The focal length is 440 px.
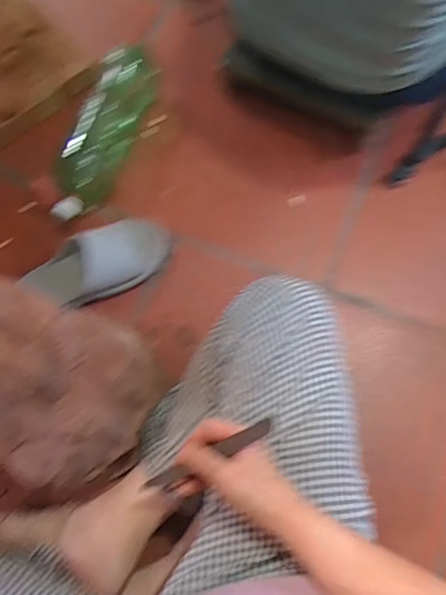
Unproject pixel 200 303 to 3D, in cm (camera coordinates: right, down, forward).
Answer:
(-3.6, 1.0, 73.1)

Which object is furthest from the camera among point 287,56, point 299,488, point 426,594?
point 287,56

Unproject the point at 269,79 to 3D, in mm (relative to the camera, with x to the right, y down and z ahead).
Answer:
(81, -380, 775)

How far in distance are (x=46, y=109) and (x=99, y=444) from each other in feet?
2.015

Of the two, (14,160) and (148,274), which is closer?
(148,274)

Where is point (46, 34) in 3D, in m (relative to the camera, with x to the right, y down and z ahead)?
(-0.331, -0.493, 0.833)

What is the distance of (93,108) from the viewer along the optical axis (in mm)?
754

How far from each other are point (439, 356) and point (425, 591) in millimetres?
394

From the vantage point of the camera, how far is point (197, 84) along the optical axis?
2.863 ft

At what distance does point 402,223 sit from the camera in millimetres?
754

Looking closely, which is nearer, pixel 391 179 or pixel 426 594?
pixel 426 594

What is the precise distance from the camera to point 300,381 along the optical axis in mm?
480

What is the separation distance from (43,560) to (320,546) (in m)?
0.354

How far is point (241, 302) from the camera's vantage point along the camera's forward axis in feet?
1.810

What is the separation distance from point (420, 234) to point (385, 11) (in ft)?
1.118

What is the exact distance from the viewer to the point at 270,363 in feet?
1.618

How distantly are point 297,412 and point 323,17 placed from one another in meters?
0.520

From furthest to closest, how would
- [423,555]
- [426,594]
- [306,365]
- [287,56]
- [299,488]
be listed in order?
[287,56] > [423,555] > [306,365] > [299,488] > [426,594]

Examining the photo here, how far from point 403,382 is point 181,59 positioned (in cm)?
73.3

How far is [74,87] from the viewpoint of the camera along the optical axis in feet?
2.668

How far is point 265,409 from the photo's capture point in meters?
0.471

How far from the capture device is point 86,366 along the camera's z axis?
0.509 m

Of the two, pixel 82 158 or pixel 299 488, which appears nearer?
pixel 299 488
